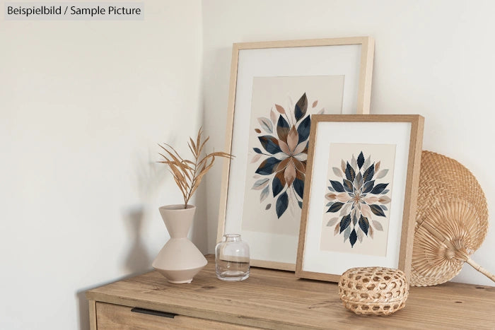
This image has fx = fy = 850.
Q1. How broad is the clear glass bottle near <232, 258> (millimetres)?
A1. 80 mm

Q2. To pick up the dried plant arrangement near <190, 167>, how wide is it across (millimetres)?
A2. 147 mm

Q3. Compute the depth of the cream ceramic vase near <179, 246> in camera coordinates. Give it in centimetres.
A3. 200.4 cm

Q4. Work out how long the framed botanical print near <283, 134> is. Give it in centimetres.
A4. 58.8 cm

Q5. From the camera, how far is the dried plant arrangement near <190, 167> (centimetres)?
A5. 220.0 cm

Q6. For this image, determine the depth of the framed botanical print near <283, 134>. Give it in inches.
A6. 85.1 in

